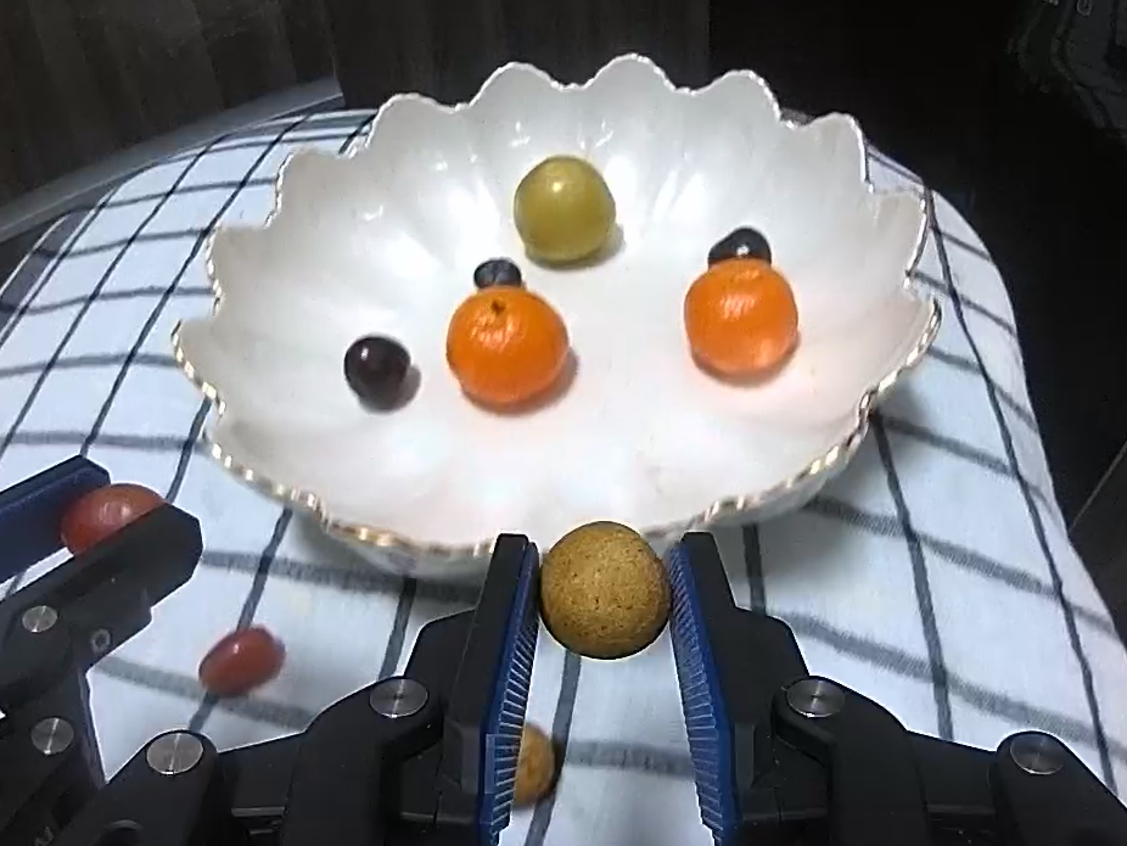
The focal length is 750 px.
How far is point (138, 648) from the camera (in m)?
0.23
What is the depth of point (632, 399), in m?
0.29
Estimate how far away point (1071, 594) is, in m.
0.21
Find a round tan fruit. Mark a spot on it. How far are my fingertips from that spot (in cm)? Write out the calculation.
Where the fingertips would meet: pixel (606, 561), depth ≈ 12.9 cm
Round tan fruit: pixel (604, 588), depth ≈ 10.9 cm
Ahead = object depth − fingertip depth = 10.9 − 12.9 = -2.0 cm
Right of the fingertips ≈ -0.1 cm
Down from the fingertips ≈ -0.1 cm
Straight-line distance = √(ahead² + right² + down²) = √((-2.0)² + (-0.1)² + (-0.1)²) = 2.0 cm
